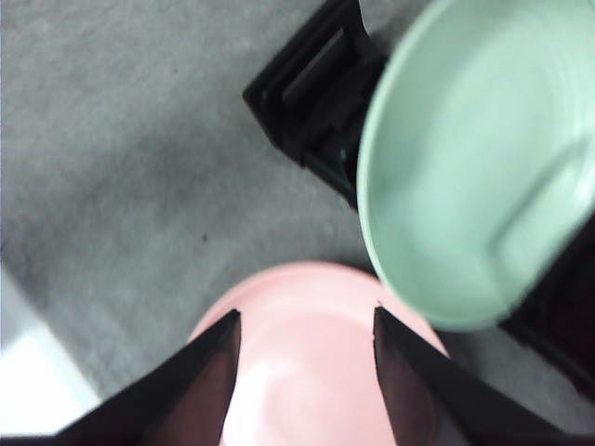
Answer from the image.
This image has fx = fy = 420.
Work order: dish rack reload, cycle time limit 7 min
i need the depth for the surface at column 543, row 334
It's roughly 27.2cm from the lens.

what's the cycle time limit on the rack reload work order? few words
7 min

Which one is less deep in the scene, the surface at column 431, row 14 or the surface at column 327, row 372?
Closer: the surface at column 431, row 14

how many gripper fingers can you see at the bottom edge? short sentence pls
There are two gripper fingers in view.

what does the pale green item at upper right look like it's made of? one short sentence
It looks like it's made of plastic.

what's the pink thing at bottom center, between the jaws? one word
Plate

